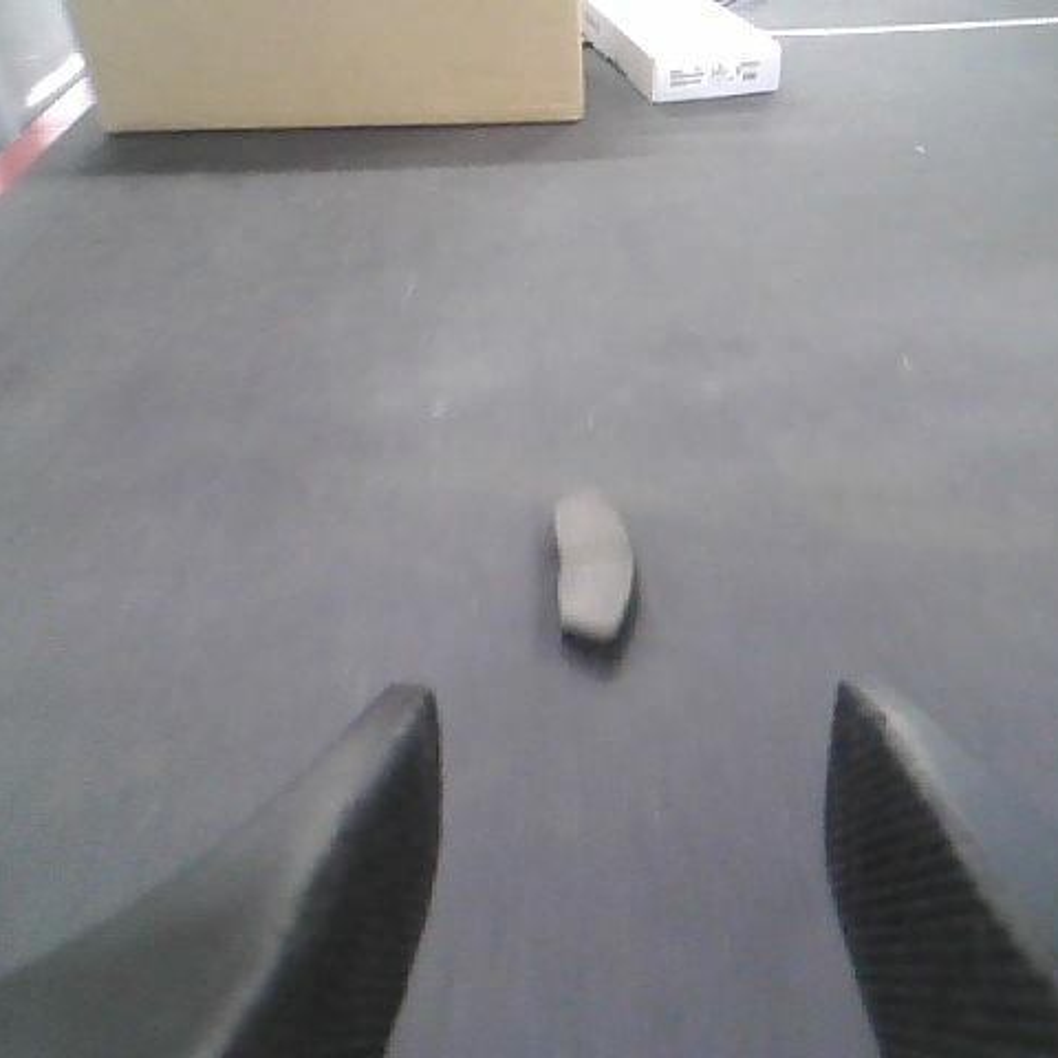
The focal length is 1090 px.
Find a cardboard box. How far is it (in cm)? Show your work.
Position in the image: (173, 65)
Edges: (89, 66), (580, 66)
Span in pixels = 580 - 89 = 491 px
Actual span ≈ 45.0 cm
Distance = focal length · actual span / span in pixels = 1090 · 45.0 / 491 = 99.9 cm
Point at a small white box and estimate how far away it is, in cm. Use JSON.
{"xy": [682, 49], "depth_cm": 112.7}
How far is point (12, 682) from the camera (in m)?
0.438
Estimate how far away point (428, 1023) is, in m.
0.322
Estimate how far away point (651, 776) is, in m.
0.396
